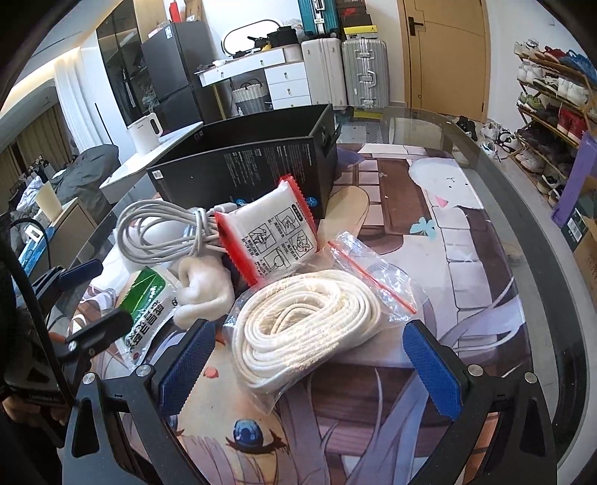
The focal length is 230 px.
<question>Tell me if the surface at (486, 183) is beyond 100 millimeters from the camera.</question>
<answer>Yes.</answer>
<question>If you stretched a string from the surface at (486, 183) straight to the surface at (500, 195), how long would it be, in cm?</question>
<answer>Close to 2.6 centimeters.</answer>
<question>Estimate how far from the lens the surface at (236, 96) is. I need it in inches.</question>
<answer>The depth is 66.5 inches.</answer>
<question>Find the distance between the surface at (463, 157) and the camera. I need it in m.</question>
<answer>Approximately 0.253 meters.</answer>
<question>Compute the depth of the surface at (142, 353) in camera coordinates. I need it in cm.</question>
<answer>Roughly 12.9 centimeters from the viewpoint.</answer>
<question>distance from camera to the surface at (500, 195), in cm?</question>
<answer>Close to 19.3 centimeters.</answer>
